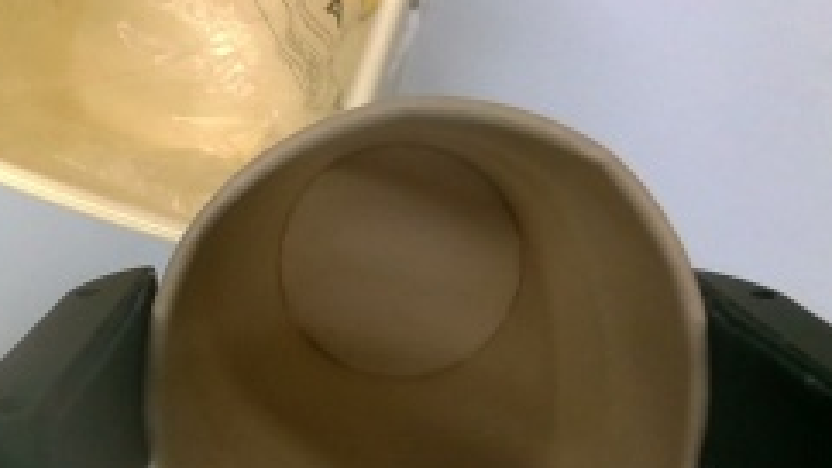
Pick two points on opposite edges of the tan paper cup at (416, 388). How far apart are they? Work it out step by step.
True size: about 6.0 cm
Endpoints: (152, 388), (703, 388)
Size in the image = 703 - 152 = 551 px
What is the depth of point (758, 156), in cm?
38.6
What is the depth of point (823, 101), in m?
0.38
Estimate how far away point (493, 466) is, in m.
0.11
